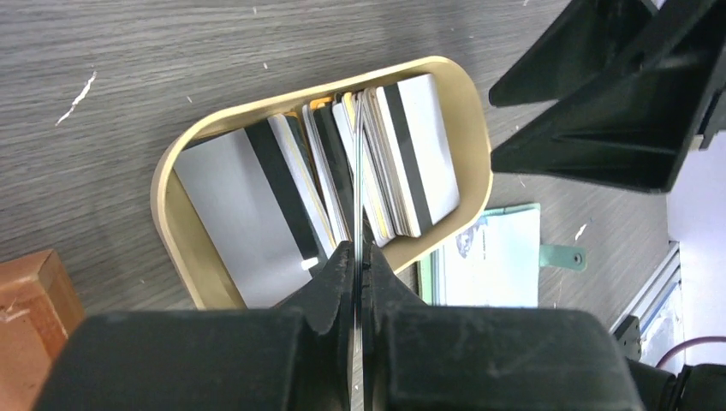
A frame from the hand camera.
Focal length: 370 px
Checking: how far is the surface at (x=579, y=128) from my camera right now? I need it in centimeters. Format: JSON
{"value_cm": 17.3}

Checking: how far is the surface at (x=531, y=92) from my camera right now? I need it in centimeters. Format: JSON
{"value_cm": 23.9}

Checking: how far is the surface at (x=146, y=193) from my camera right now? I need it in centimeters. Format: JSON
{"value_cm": 16.4}

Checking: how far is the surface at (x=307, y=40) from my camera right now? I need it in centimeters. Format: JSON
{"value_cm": 20.4}

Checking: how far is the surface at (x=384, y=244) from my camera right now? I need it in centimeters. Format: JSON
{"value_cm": 21.9}

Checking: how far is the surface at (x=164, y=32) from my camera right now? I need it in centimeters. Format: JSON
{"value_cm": 16.4}

